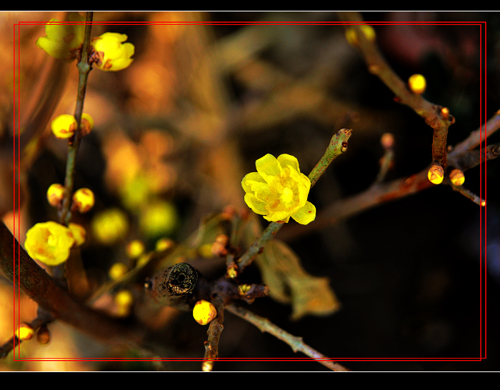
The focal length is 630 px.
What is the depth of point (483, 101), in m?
0.267
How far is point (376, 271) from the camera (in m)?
0.322
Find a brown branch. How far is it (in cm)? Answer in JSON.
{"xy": [403, 92], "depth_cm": 19.5}
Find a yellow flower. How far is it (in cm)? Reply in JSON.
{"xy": [278, 190], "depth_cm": 16.8}
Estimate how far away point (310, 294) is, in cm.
23.4
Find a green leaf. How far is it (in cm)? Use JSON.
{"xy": [295, 282], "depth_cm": 22.9}
